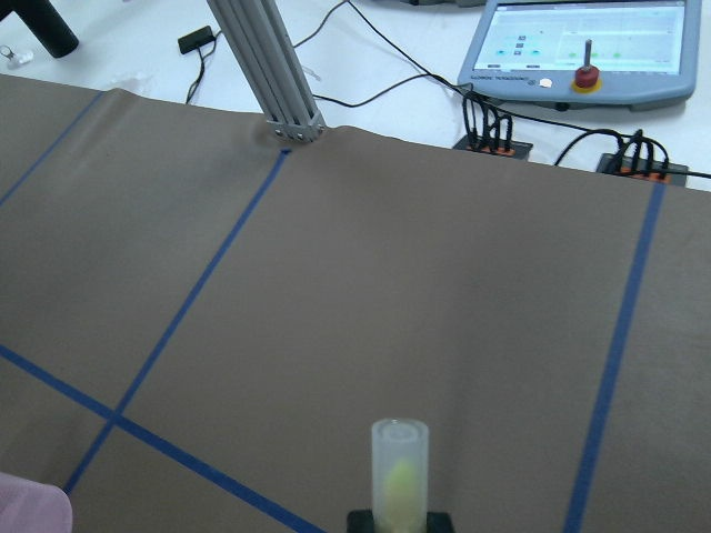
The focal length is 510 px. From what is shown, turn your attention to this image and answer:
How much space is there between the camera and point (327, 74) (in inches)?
34.57

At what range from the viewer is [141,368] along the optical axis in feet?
1.69

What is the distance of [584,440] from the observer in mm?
378

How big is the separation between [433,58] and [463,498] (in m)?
0.68

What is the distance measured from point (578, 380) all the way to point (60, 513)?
17.58 inches

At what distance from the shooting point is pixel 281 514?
1.324 ft

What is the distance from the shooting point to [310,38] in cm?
94.9

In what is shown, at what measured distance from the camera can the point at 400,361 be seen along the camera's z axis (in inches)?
17.64

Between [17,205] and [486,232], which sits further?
[17,205]

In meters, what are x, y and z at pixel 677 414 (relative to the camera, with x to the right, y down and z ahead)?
(0.234, 0.109, 0.372)

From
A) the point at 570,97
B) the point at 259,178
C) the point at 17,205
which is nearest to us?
the point at 259,178

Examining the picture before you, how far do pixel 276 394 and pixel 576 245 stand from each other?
0.993 feet

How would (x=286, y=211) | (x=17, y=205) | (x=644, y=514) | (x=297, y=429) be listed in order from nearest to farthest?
(x=644, y=514) → (x=297, y=429) → (x=286, y=211) → (x=17, y=205)

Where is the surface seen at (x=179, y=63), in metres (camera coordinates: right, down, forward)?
(-0.349, -0.398, 1.013)

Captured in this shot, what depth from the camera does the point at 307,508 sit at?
402mm

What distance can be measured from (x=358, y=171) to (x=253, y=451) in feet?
1.04

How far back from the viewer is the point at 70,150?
75.7 cm

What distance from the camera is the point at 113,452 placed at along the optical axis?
47.1 cm

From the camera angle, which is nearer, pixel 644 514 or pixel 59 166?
pixel 644 514

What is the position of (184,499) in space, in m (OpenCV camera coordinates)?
(-0.143, 0.197, 0.430)

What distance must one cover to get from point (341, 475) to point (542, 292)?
0.23 metres

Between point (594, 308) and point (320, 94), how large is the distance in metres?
0.59

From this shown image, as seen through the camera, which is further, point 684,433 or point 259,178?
point 259,178
